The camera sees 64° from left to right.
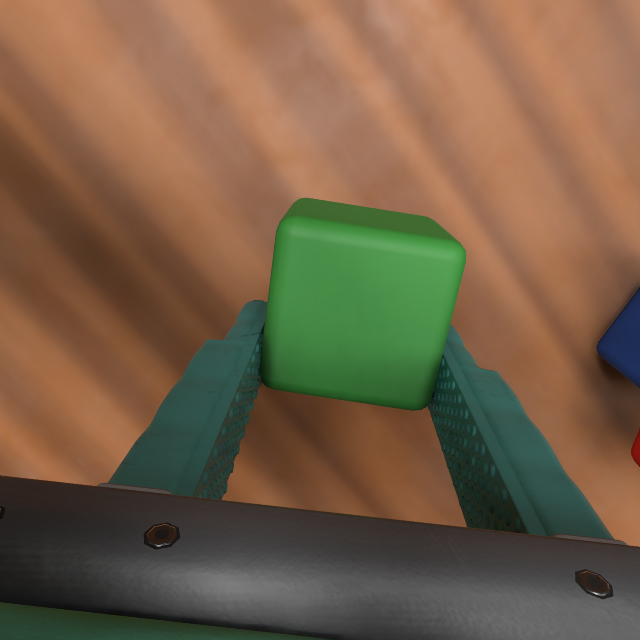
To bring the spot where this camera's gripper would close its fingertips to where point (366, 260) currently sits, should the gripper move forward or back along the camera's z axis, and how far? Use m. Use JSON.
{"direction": "back", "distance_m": 0.053}

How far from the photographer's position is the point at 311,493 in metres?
0.315

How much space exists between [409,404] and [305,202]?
0.266 ft

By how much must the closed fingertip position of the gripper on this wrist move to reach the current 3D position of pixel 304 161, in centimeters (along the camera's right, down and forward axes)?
(-1.8, -8.5, 4.2)

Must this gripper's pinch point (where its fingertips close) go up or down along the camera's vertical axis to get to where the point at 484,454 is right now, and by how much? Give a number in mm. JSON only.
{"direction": "down", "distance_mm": 24}

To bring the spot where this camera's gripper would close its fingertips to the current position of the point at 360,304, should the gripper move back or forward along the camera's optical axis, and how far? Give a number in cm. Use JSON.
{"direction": "back", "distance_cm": 4.9}

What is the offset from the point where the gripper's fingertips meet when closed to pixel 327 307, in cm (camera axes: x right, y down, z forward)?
(-0.8, -1.1, -4.8)

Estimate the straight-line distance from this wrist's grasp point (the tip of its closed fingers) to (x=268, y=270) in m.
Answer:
0.079

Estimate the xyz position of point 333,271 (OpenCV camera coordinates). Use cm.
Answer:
(0.4, -1.5, 15.6)

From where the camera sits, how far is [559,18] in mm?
226

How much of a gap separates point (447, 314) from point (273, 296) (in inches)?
2.17

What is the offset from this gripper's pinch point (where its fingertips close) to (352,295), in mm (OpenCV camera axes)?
(-1, -15, -50)

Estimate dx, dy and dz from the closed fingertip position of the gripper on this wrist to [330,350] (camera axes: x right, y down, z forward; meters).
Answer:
(-0.007, 0.003, -0.043)

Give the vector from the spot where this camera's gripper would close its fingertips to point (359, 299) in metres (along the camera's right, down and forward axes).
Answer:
(0.002, -0.014, -0.049)

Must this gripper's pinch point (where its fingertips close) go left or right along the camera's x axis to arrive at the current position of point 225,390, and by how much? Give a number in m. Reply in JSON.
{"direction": "left", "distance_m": 0.035}

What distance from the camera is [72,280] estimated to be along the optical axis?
0.274 meters

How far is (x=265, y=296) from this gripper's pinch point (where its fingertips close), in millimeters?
79

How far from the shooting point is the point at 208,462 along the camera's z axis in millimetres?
104

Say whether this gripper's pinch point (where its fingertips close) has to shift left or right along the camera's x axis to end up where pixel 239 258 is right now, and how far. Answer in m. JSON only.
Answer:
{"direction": "left", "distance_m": 0.053}

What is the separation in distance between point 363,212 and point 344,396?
0.218 feet
